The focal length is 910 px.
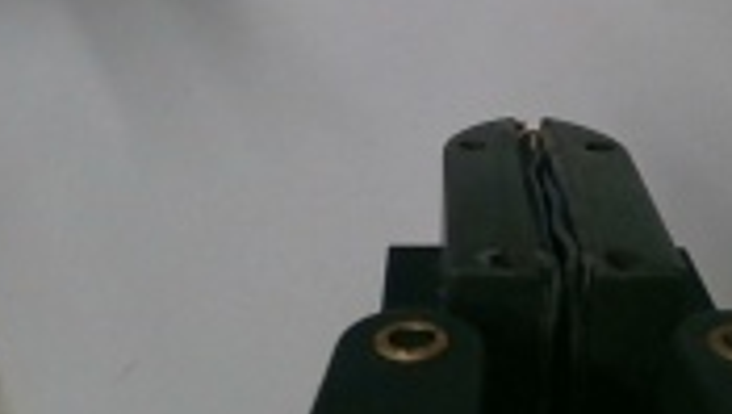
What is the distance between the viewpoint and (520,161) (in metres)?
0.10

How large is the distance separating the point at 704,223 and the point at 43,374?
16.1 centimetres

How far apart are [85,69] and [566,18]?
0.455ft

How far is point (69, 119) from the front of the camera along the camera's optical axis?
26.0cm

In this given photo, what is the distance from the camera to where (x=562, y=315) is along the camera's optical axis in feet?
0.26

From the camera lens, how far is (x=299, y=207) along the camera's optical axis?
222 mm

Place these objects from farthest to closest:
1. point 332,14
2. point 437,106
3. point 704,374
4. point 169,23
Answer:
1. point 169,23
2. point 332,14
3. point 437,106
4. point 704,374

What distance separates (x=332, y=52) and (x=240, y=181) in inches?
1.59

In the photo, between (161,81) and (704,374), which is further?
(161,81)

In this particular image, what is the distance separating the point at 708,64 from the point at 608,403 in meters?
0.14

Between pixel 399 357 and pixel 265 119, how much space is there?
169 millimetres

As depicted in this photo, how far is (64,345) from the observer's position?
0.768ft

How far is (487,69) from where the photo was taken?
21.4 cm

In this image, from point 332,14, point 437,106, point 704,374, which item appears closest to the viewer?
point 704,374

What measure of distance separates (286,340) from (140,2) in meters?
0.12

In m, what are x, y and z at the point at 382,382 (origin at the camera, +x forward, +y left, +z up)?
(0.068, -0.001, -0.013)

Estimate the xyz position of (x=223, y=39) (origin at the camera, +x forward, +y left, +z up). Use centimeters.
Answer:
(24.8, 3.8, 4.6)

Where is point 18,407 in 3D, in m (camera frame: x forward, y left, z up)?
(0.233, 0.084, -0.048)

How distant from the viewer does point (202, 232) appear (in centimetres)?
23.0

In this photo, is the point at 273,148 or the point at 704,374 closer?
the point at 704,374

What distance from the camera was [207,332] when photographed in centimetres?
22.0

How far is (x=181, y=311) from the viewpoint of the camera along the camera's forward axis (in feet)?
0.74
